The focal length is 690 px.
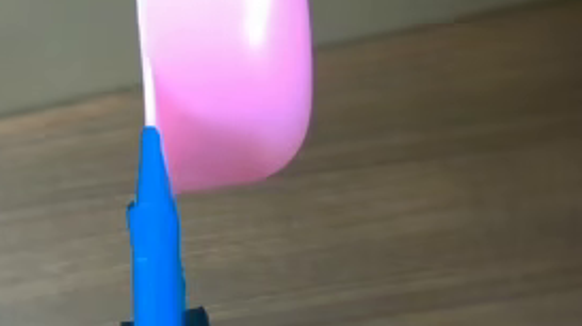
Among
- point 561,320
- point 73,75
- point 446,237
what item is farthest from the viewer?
point 73,75

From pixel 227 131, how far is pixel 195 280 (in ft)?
1.259

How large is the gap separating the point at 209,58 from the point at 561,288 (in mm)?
435

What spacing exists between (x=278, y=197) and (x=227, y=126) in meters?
0.412

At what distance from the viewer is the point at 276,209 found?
529 millimetres

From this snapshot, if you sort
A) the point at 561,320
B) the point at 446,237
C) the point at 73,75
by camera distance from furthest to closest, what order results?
the point at 73,75 > the point at 446,237 > the point at 561,320

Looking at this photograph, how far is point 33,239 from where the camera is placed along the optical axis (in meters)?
0.511

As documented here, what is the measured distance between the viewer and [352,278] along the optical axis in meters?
0.500

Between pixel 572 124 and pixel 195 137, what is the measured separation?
508mm

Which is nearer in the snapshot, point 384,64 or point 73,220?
point 73,220

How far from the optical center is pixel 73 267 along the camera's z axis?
0.499 meters

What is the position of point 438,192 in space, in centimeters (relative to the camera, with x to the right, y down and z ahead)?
(10.6, 2.2, 54.0)

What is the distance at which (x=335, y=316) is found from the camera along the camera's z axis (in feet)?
1.587

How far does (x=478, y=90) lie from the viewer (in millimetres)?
596

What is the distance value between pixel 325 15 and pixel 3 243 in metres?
0.324

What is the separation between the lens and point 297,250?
51.1 centimetres

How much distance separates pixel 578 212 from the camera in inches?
20.95

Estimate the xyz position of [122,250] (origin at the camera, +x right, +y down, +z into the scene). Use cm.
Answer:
(-12.7, 6.6, 50.9)

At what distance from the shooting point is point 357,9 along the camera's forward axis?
600mm

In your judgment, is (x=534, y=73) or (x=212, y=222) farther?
(x=534, y=73)

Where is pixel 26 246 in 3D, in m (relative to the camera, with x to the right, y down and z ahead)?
(-0.203, 0.064, 0.509)

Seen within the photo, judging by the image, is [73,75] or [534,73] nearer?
[73,75]
